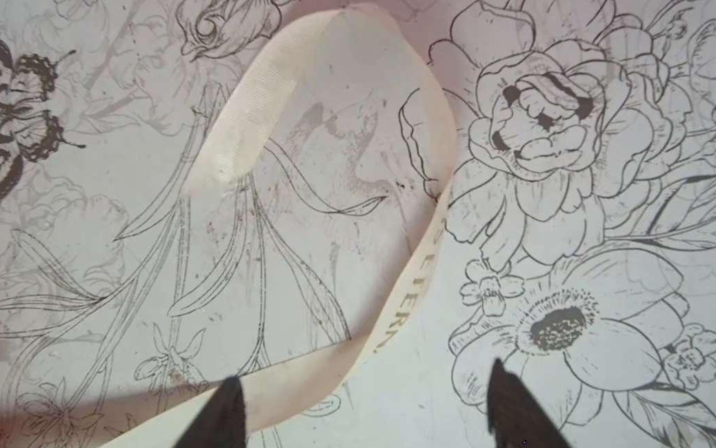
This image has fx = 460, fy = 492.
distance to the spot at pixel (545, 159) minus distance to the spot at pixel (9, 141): -58 mm.
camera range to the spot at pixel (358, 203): 212 mm.
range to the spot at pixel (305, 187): 216 mm.
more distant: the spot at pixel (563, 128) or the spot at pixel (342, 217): The spot at pixel (342, 217).
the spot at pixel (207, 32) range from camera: 212 mm.
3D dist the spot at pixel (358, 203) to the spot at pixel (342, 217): 10 mm.
